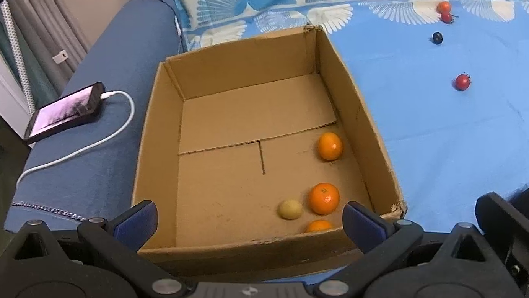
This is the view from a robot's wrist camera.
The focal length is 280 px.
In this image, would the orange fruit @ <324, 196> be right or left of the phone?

right

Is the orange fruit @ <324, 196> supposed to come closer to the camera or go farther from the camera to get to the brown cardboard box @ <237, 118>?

farther

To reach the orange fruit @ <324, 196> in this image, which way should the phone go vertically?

down

